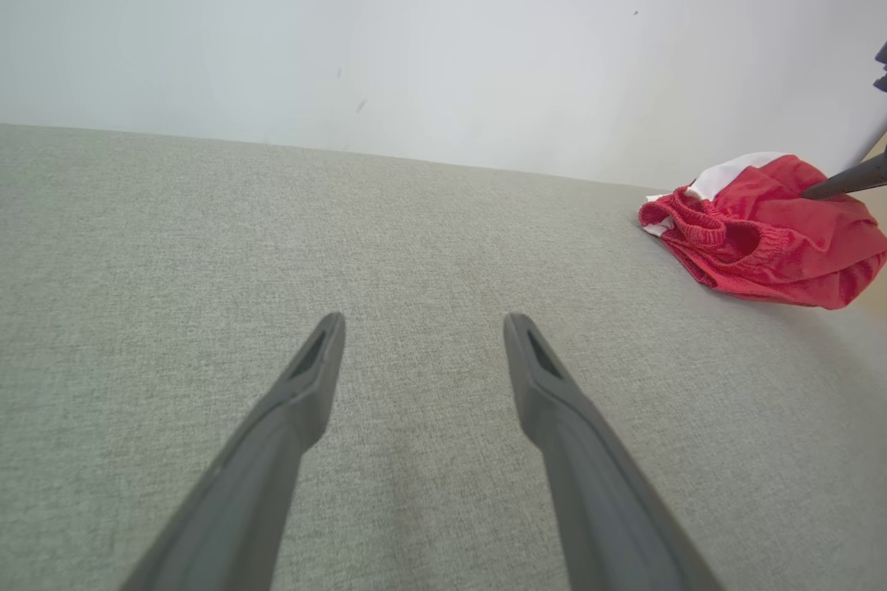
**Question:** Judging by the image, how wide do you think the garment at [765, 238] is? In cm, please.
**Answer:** 15.5 cm.

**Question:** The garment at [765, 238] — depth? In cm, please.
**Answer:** 30.9 cm.

